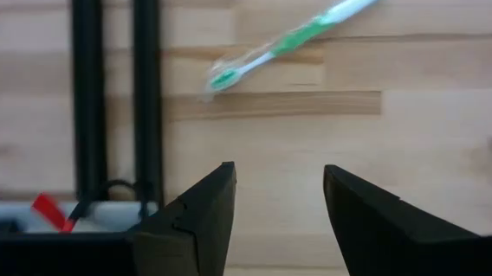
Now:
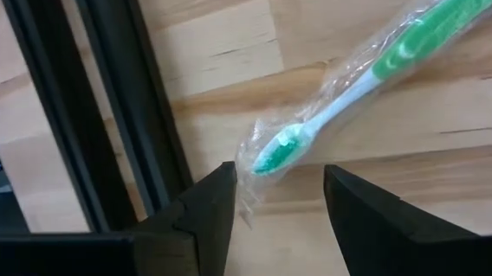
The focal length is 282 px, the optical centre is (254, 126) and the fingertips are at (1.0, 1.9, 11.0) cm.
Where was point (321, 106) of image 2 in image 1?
[245, 63]
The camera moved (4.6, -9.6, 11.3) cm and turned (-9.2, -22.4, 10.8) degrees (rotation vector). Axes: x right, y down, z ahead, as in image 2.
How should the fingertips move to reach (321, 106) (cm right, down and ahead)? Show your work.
Same point in image 1: (245, 63)
Lens distortion: small
With the camera's turn undone = (245, 63) rotated by (9.2, 22.4, -10.8) degrees = (344, -1)
Parallax in y = -1 - 106 = -107 px
Pixels from centre = -1 - 126 = -127 px
Depth = (focal length * move down - pixels from centre * move ahead) / parallax = (282 * (-9.6) - (-127) * 11.3) / (-107) = (-2707.2 - (-1435.1)) / (-107) = -1272.1 / (-107) = 11.9 cm
Right of the camera = (x - centre x) * depth / focal length = (321 - 254) * 11.9 / 282 = 2.8 cm
Down from the camera = (y - centre y) * depth / focal length = (106 - 126) * 11.9 / 282 = -0.8 cm
Offset = (right, down, depth) - fingertips = (2.8, -0.8, 11.9) - (1.0, 1.9, 11.0) = (1.8, -2.7, 0.9) cm
Between the fingers? no
